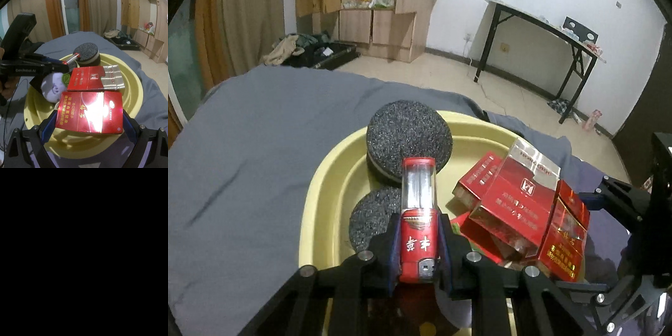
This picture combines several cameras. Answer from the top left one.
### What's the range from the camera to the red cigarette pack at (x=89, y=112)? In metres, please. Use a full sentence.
The red cigarette pack at (x=89, y=112) sits 0.10 m from the camera.

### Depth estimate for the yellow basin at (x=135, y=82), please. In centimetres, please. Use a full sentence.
The yellow basin at (x=135, y=82) is at a depth of 17 cm.

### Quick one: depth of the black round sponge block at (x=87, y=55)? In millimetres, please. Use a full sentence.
From the viewpoint of this photo, the black round sponge block at (x=87, y=55) is 193 mm away.

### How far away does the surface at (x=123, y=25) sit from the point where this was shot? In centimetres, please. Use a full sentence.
The camera sees the surface at (x=123, y=25) at a depth of 142 cm.

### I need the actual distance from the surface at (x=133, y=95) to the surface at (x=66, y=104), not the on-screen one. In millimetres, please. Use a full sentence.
The estimated distance from the surface at (x=66, y=104) to the surface at (x=133, y=95) is 145 mm.

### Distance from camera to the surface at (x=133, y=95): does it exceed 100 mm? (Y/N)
Y

